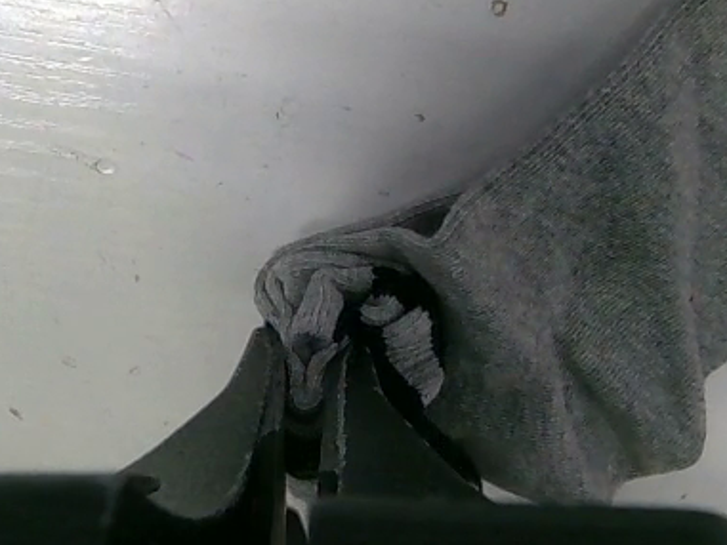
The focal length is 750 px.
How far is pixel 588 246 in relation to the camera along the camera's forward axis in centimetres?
14.6

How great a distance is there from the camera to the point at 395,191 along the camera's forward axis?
0.142 meters

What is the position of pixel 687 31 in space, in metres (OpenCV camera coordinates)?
(0.052, -0.039, 0.120)

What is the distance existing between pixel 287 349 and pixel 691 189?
80 mm

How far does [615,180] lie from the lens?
0.136 metres

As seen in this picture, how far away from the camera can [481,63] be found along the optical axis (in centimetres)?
12.6

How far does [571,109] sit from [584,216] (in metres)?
0.022

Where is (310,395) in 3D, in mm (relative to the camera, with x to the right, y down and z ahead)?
(-8, 18, 107)

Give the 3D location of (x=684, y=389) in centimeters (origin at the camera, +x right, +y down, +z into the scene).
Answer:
(7.0, 2.6, 16.5)

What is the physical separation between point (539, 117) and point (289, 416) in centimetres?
7.1

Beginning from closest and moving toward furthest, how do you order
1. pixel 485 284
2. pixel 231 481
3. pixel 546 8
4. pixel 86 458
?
pixel 231 481 < pixel 546 8 < pixel 485 284 < pixel 86 458

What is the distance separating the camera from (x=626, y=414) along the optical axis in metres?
0.168

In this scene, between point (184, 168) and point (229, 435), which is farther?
point (184, 168)

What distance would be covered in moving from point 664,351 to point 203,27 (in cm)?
11.4

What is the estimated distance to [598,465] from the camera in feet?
0.575

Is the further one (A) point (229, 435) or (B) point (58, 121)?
(B) point (58, 121)

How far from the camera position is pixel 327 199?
14.2 cm

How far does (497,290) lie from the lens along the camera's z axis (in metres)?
0.145

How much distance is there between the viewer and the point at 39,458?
191 millimetres

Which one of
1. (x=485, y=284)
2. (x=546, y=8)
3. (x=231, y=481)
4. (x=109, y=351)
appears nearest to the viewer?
(x=231, y=481)

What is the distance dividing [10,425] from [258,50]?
118mm

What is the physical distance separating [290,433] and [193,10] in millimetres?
68
